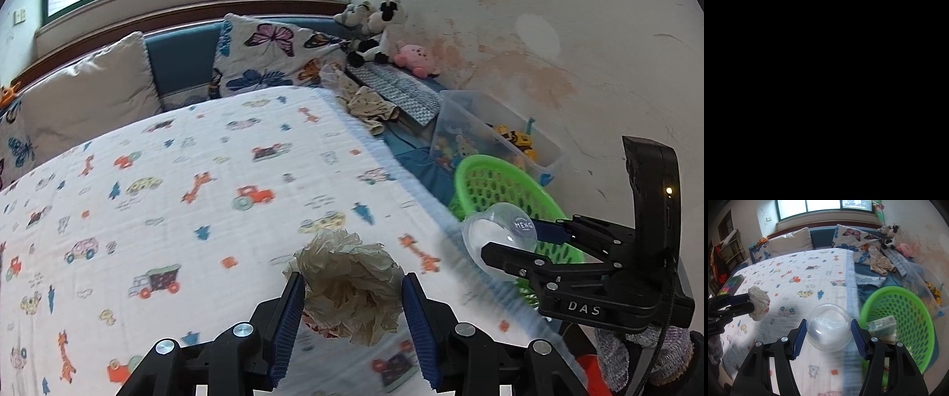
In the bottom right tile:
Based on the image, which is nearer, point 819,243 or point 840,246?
point 840,246

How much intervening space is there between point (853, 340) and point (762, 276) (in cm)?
46.6

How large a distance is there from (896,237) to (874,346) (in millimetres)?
1204

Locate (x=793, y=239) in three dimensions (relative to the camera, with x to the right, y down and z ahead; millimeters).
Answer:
(-441, -702, 919)

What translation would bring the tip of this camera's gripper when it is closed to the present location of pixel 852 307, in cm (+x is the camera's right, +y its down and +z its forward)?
(5.3, -1.1, 8.6)

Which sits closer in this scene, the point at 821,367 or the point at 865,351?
the point at 865,351

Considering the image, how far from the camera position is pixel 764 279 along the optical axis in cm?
34.2

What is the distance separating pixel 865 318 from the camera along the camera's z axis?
173mm

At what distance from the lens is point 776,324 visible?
0.655ft

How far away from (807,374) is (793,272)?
1.108 feet

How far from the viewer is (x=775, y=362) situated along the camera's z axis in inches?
1.75

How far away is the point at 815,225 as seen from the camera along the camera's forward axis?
1.122 meters

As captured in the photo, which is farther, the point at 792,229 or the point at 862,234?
the point at 792,229

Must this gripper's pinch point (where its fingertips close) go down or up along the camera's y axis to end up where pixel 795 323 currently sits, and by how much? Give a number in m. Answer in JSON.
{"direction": "down", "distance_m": 0.025}

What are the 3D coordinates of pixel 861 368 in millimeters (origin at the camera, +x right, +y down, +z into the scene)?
(59, 129, 125)

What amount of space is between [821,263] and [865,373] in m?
0.388

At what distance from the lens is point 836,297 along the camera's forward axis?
242 mm

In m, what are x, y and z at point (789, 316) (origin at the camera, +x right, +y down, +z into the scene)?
(-0.099, 0.049, 0.214)

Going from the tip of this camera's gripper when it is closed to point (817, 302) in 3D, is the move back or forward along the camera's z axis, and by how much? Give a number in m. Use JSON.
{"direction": "forward", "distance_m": 0.108}

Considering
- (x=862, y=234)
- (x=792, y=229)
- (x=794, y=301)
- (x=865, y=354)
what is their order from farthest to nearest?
(x=792, y=229) > (x=862, y=234) > (x=794, y=301) > (x=865, y=354)

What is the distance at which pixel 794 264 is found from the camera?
15.33 inches

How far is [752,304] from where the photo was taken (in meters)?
0.111

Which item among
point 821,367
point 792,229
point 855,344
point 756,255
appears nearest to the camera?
point 821,367

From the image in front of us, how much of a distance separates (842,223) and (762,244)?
1.298 m

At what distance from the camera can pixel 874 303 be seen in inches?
8.04

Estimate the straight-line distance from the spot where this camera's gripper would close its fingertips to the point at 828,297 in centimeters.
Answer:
11.9

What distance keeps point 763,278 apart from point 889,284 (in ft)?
2.932
